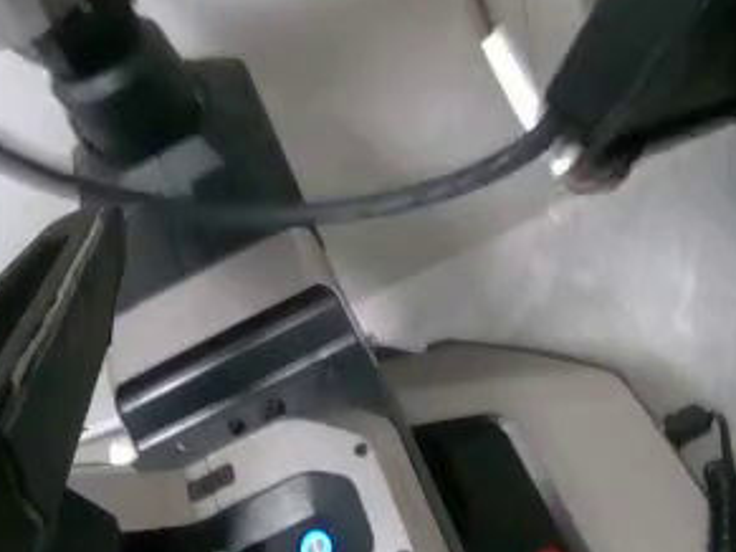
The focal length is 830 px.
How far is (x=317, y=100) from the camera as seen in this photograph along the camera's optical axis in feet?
2.717

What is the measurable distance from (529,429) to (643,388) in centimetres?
12.6

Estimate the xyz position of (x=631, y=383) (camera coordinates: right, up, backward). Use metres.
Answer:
(0.276, -0.112, -0.873)

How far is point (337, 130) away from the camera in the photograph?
0.866 m

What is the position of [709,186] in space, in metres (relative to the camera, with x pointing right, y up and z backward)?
(0.404, 0.107, -0.975)

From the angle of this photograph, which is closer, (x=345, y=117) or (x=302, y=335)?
(x=302, y=335)

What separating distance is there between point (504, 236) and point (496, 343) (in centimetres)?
15.0

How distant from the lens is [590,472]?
81.4 cm

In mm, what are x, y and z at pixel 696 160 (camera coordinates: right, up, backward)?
(400, 141, -1002)

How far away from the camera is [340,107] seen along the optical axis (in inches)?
33.21

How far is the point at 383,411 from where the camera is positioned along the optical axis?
1.620 feet

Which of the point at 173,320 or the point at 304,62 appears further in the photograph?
the point at 304,62

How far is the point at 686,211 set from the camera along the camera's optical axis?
96.7cm

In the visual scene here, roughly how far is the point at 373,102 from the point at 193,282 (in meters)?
0.372

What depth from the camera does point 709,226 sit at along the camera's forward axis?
947mm

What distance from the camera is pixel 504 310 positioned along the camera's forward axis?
0.971 meters

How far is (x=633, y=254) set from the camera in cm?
95.7

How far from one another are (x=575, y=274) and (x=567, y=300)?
0.035 metres

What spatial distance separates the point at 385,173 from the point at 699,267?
365mm

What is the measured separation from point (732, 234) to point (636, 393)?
22.6 cm
